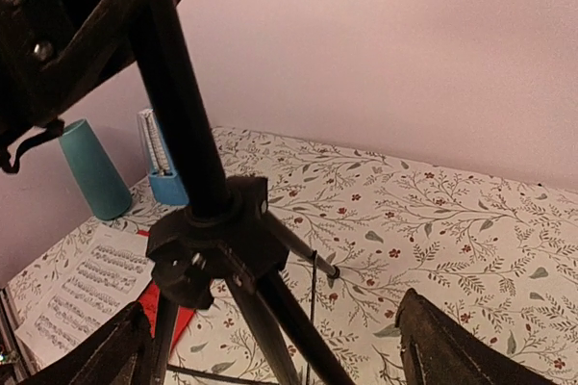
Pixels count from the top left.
axial distance tip to the black shaft at (273, 291):
3.0cm.
